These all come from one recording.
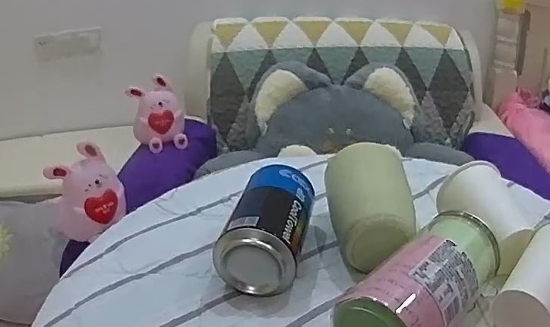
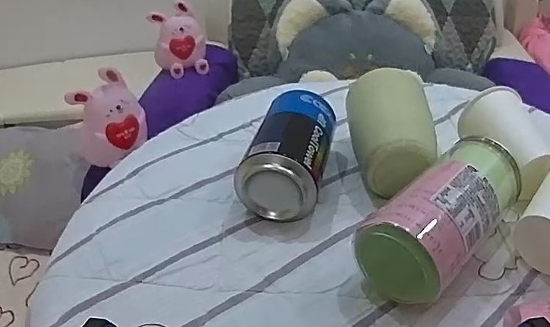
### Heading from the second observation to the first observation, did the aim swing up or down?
up

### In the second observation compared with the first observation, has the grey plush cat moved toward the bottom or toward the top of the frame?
toward the top

